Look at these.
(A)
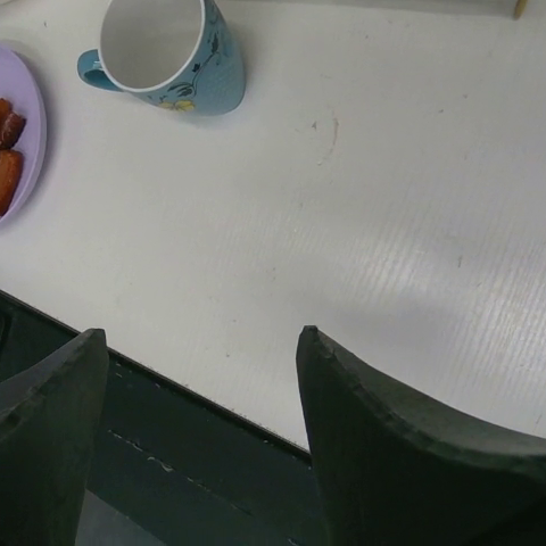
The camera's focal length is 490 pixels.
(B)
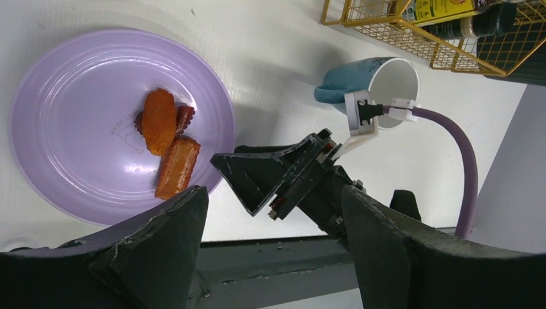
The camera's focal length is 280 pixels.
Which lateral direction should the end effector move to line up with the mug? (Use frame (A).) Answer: left
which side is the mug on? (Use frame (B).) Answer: right
